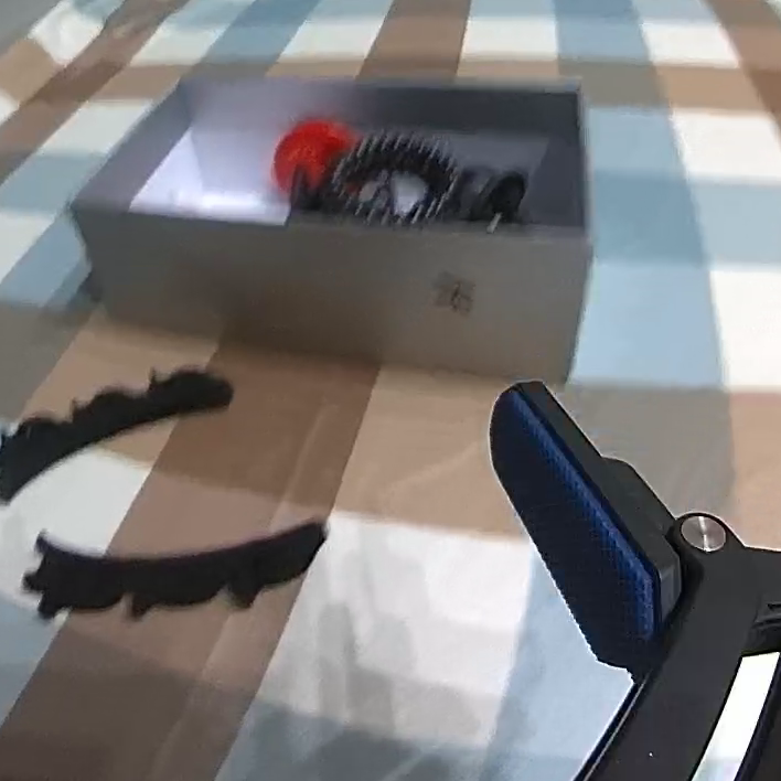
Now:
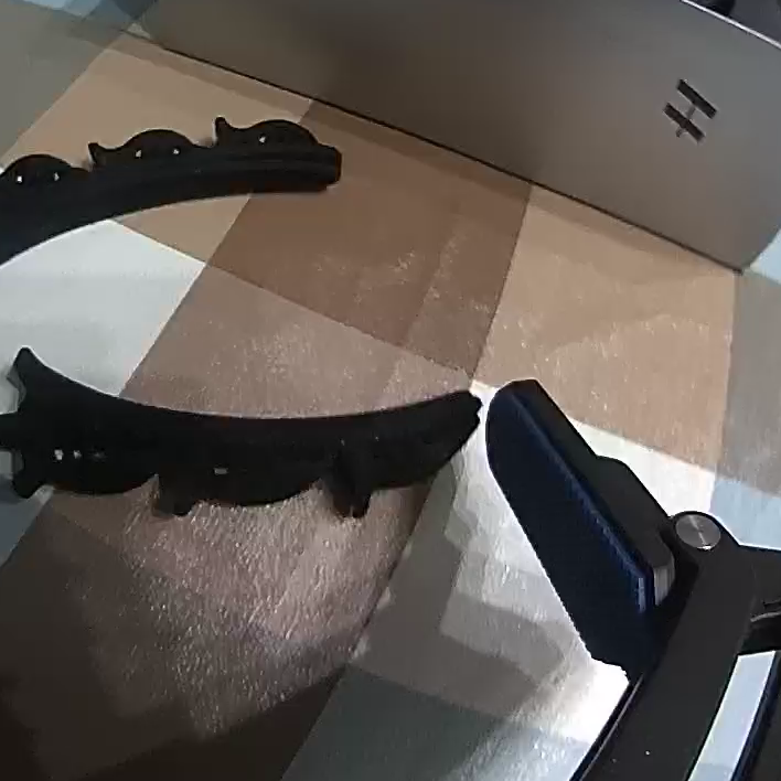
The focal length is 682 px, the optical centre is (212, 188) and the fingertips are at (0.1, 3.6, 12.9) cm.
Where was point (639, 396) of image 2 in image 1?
[461, 503]
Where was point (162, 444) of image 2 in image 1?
[131, 575]
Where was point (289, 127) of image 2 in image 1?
[195, 373]
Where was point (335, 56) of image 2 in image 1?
[223, 314]
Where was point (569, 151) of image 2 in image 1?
[393, 342]
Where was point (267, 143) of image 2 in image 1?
[182, 386]
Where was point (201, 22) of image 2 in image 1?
[137, 306]
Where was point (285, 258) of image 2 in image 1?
[202, 455]
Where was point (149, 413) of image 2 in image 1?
[122, 559]
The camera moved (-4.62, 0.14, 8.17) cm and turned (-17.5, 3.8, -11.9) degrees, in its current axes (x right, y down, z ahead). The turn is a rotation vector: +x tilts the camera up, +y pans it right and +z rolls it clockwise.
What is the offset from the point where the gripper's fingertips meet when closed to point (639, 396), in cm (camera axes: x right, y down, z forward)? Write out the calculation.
Match in image 1: (461, 503)
Lens distortion: too large to triangulate
Depth: about 12.3 cm
Right of the camera: about 9.4 cm
Down from the camera: about 4.6 cm
From the fingertips = (right, down, depth) - fingertips = (9.4, 4.6, 12.3) - (0.1, 3.6, 12.9) = (9.3, 1.0, -0.6) cm
Would the fingertips close on that exact spot? no
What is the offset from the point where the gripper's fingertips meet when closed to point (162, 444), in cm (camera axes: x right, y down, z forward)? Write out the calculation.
Match in image 1: (131, 575)
Lens distortion: too large to triangulate
Depth: about 11.8 cm
Right of the camera: about -0.9 cm
Down from the camera: about 4.7 cm
From the fingertips = (right, down, depth) - fingertips = (-0.9, 4.7, 11.8) - (0.1, 3.6, 12.9) = (-1.0, 1.1, -1.1) cm
Would the fingertips close on that exact spot? yes
